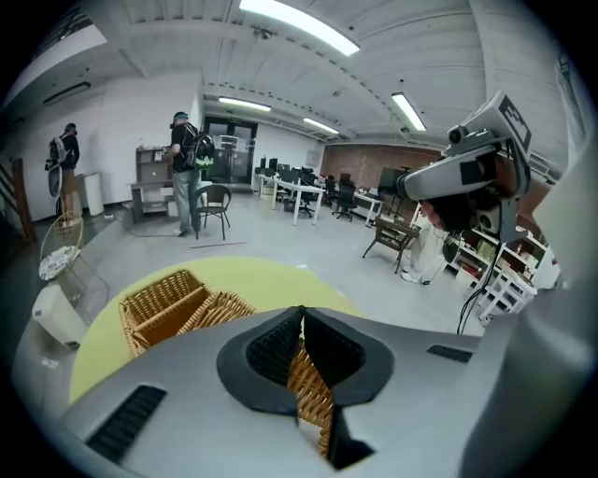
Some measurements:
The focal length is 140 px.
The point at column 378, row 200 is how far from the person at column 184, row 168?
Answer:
About 449.5 cm, straight-line.
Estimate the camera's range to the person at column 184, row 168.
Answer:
I'd say 139.6 cm.
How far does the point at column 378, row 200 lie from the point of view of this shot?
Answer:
Roughly 376.9 cm from the viewpoint.
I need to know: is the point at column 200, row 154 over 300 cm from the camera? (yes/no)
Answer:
No.
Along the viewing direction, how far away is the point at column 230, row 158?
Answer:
Roughly 428.5 cm.
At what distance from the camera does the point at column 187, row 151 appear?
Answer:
I'd estimate 130.5 cm.
